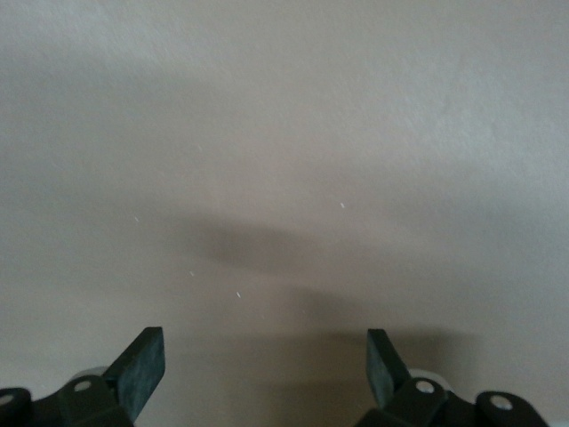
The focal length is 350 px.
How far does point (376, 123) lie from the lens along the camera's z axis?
20.3 cm

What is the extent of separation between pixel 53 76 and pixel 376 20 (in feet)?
0.60

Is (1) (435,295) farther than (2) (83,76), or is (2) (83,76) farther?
(1) (435,295)

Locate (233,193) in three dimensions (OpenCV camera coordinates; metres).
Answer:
(-0.034, -0.015, 0.216)

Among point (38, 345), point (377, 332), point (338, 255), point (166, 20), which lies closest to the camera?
point (377, 332)

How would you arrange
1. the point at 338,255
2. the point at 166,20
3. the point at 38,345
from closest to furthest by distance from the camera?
the point at 166,20, the point at 338,255, the point at 38,345

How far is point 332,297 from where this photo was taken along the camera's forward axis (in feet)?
0.79

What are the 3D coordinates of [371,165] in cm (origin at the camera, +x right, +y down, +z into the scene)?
(5.1, -3.1, 21.1)

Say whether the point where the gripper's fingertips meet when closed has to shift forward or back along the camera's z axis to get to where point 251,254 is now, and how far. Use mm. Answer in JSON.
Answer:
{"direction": "forward", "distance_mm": 65}

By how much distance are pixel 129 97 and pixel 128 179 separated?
4.9 cm

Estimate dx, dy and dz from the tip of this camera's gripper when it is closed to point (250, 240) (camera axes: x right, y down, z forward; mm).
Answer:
(-14, -47, 62)

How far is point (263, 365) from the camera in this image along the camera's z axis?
0.846ft

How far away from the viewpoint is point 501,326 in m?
0.25

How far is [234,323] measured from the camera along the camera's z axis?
246 mm

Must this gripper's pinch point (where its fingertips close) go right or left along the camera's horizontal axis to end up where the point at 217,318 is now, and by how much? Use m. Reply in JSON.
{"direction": "left", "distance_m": 0.039}

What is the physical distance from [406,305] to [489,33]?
174mm

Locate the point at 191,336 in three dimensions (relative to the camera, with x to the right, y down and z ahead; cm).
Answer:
(-7.0, 8.7, 24.9)

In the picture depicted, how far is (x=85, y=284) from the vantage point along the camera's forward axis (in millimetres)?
236

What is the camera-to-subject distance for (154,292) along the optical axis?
9.37 inches

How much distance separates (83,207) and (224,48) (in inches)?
5.22

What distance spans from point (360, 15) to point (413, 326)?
204 mm

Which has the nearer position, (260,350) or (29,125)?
(29,125)

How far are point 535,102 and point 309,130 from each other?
0.436 feet

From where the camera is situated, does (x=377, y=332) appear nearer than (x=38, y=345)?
Yes

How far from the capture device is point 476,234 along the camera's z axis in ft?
0.74

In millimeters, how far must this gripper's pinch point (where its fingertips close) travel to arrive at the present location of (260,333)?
88

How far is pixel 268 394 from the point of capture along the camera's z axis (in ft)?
0.88
